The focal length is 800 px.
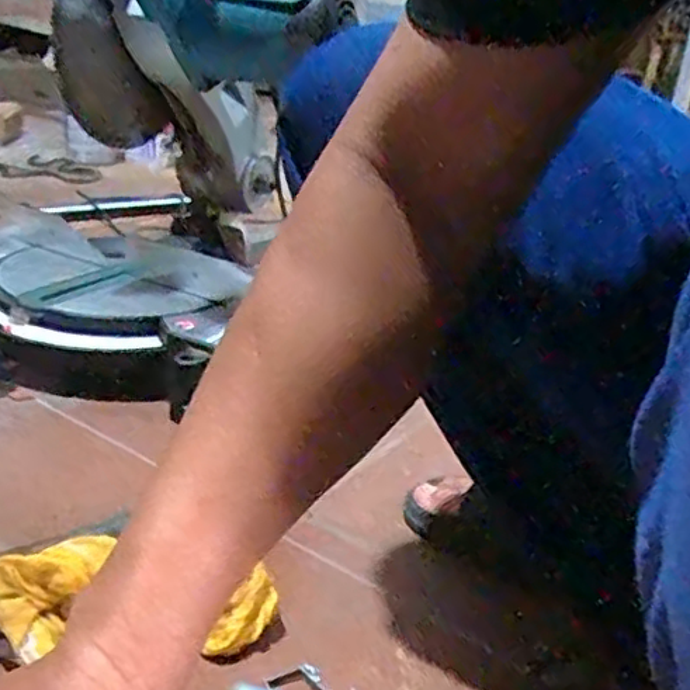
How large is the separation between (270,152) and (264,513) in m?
0.75

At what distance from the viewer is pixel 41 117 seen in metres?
2.09

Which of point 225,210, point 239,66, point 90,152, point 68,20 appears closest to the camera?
point 68,20

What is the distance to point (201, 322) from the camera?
83.5cm

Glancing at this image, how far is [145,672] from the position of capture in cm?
28.6

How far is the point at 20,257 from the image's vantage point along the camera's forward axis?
3.119 feet

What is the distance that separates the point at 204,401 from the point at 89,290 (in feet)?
2.00

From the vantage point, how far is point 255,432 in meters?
0.32

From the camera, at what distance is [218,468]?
0.32 metres

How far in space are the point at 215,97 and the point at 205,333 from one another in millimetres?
285

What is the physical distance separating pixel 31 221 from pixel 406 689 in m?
0.78

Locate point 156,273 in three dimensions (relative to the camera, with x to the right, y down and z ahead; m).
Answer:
(-0.228, -0.086, 0.936)

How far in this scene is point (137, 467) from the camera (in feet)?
2.46

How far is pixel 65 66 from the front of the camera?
79.4 centimetres

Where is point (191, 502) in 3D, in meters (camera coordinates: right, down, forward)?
(-0.062, 0.063, 0.313)

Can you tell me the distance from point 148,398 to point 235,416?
51.4 centimetres

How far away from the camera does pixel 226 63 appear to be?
0.88m

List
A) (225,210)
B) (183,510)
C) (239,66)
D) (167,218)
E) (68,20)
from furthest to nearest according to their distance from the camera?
(167,218), (225,210), (239,66), (68,20), (183,510)

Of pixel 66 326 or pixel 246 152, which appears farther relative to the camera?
pixel 246 152

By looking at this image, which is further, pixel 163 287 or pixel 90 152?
pixel 90 152

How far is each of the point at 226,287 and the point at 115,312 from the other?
136 mm

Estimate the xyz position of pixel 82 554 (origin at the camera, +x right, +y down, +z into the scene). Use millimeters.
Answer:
(-173, 137, 507)

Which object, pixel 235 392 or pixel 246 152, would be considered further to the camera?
pixel 246 152
